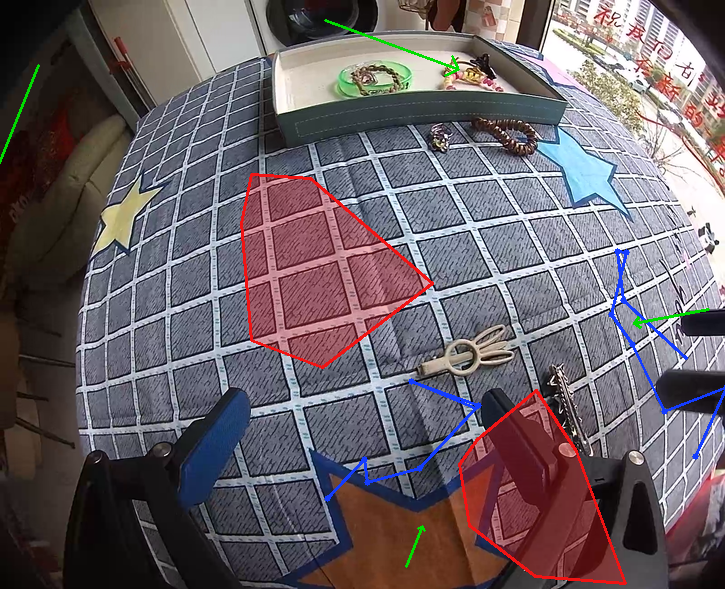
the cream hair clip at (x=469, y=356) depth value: 14cm.
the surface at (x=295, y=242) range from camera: 17cm.
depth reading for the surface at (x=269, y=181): 19cm.
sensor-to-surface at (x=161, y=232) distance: 19cm.
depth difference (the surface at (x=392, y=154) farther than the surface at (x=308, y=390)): 5cm.
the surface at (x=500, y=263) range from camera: 16cm.
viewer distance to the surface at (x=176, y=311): 16cm.
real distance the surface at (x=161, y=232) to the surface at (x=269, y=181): 11cm.
